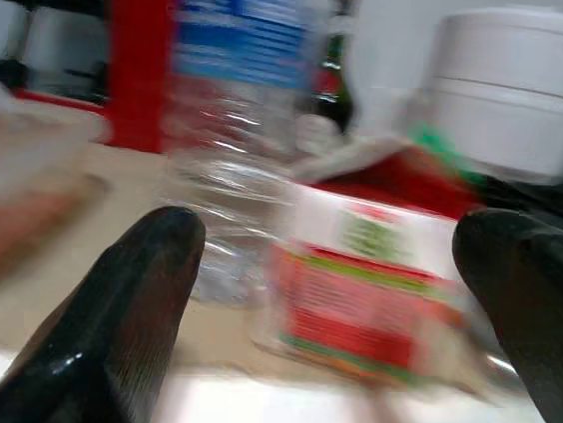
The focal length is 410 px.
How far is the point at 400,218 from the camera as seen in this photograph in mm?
131

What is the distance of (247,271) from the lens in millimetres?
180

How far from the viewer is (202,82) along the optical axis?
15.5 cm

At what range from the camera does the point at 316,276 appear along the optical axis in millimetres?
141

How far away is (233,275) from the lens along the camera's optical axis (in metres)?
0.180

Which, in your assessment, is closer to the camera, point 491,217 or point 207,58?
point 491,217

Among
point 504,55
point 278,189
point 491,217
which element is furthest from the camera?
point 504,55

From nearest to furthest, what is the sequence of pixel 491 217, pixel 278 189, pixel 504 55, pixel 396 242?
pixel 491 217
pixel 396 242
pixel 278 189
pixel 504 55

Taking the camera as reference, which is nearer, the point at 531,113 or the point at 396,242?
the point at 396,242

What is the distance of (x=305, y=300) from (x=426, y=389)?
0.061 m

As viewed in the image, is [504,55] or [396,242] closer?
[396,242]

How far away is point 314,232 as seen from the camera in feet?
0.454

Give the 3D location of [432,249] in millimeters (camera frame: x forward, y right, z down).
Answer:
(131, 50, 12)

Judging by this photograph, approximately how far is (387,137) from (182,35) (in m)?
0.088

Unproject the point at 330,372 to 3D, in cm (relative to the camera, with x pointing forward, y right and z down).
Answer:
(15.1, 1.8, 6.0)

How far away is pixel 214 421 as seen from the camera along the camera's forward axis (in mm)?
127

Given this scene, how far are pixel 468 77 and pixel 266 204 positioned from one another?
13.65 inches

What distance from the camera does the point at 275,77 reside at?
152mm

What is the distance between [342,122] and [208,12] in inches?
15.62

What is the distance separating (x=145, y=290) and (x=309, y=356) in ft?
0.325

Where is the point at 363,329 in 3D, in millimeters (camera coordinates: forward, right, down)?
(142, 29, 41)

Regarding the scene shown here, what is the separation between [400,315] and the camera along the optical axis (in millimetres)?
137

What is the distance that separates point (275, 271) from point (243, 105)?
0.213 ft
